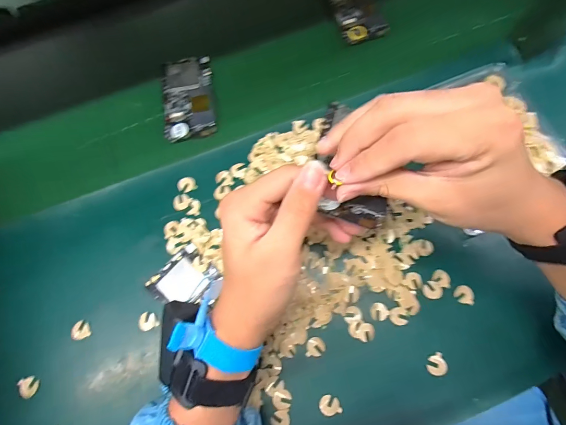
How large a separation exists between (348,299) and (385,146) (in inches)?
7.78

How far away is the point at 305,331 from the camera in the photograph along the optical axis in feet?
1.089

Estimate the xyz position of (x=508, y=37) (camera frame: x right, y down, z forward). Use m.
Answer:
(0.271, -0.209, 0.394)

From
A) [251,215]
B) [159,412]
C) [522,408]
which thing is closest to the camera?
[251,215]

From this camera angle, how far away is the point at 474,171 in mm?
186

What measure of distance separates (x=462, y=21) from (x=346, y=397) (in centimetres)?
47.1

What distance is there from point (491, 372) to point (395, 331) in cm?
9.9

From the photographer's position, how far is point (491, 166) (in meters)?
0.181

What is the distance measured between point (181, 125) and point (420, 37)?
13.70 inches

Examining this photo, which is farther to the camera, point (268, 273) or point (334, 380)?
point (334, 380)

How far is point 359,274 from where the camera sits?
341 mm

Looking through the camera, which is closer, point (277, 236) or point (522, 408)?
point (277, 236)

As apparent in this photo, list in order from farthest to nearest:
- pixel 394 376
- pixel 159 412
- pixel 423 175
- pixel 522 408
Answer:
pixel 522 408 → pixel 394 376 → pixel 159 412 → pixel 423 175

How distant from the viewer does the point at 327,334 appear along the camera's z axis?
1.079 feet

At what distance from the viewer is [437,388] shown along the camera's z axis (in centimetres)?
30.8

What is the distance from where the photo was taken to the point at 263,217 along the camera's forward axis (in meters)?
0.232

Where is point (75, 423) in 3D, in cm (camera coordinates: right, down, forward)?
(-19.8, 20.1, 31.3)

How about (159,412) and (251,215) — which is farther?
(159,412)

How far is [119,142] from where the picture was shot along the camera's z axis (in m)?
0.411

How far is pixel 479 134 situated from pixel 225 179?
0.269m

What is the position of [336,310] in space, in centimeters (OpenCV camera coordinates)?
(5.5, 10.0, 33.4)

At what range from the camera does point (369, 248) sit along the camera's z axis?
0.352m

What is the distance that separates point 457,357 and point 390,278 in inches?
3.79
